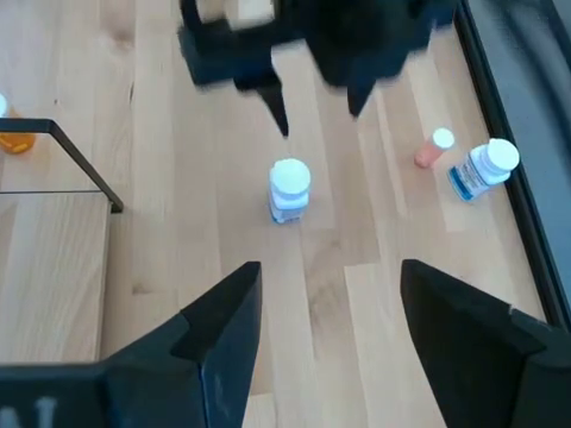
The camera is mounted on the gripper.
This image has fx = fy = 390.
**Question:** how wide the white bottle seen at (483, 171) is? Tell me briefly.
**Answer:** 4.9 centimetres or so.

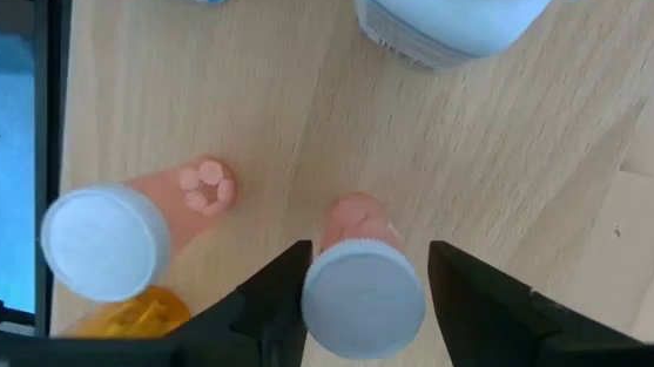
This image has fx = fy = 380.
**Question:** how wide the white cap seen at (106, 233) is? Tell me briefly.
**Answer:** 2.7 centimetres or so.

